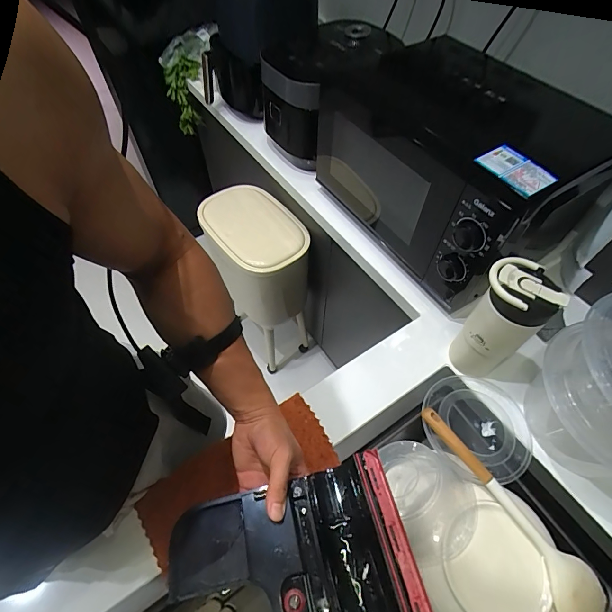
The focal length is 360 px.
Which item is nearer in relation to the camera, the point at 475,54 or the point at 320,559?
the point at 320,559

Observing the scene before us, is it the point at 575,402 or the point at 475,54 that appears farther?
the point at 475,54

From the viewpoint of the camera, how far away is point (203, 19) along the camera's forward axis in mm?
1035

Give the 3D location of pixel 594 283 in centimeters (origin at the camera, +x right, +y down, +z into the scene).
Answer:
(53.7, -4.3, 67.2)

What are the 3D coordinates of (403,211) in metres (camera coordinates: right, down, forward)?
(0.193, -0.185, 0.711)

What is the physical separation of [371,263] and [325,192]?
0.205 m

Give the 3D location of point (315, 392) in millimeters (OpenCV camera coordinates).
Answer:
(16, 143, 598)

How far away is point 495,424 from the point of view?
567mm

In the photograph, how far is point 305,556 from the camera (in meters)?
0.372

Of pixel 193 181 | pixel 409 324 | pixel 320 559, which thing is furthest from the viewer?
pixel 193 181

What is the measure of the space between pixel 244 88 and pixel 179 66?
327 mm

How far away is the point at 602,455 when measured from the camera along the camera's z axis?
0.471 meters

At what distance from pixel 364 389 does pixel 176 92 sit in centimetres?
105.9

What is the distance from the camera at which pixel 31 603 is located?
445 millimetres

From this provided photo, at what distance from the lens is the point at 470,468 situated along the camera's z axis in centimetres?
52.0

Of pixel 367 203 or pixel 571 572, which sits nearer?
pixel 571 572

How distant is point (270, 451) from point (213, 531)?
0.101 m

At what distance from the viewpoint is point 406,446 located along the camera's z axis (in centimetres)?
55.5

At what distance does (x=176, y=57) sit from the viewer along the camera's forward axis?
1.059 meters

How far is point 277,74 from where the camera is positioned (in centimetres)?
75.3

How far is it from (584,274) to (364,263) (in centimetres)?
40.5

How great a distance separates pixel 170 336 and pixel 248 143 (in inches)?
27.40

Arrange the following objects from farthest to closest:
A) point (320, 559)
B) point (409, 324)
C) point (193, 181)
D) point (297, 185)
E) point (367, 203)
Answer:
1. point (193, 181)
2. point (297, 185)
3. point (367, 203)
4. point (409, 324)
5. point (320, 559)
